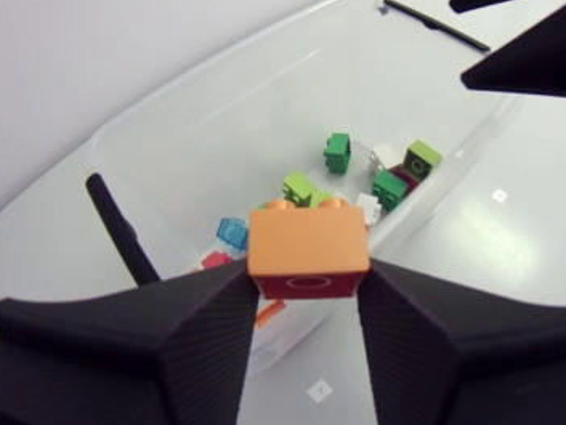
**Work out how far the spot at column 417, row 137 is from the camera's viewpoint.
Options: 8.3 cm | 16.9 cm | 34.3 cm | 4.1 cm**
34.3 cm

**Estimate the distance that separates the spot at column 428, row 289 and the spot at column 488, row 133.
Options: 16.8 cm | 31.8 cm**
16.8 cm

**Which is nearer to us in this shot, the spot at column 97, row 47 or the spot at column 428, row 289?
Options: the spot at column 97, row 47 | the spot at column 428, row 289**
the spot at column 428, row 289

